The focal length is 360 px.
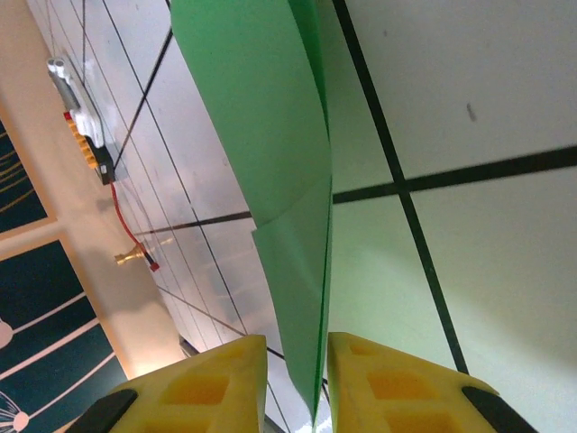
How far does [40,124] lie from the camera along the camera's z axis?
2.044ft

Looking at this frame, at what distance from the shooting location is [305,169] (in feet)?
0.419

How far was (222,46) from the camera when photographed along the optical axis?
0.141 meters

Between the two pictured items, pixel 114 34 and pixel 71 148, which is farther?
pixel 71 148

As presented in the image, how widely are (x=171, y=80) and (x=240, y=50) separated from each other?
0.089 m

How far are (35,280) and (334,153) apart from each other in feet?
2.227

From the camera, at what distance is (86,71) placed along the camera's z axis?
0.400 meters

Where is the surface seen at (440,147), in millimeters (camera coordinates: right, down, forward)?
(36, -17, 84)

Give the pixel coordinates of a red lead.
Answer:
(120, 215)

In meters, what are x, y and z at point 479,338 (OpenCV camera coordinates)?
(0.053, 0.033, 0.097)

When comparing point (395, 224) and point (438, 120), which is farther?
point (395, 224)

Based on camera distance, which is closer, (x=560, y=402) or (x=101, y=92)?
(x=560, y=402)

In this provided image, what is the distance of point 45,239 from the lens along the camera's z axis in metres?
0.618

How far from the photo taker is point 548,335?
0.265 feet

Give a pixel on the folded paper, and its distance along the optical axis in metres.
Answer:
[288,153], 0.134 metres

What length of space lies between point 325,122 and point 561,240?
0.066 metres

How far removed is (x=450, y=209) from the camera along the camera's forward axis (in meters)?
0.089

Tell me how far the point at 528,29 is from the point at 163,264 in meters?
0.482

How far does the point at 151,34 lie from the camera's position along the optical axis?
0.201m
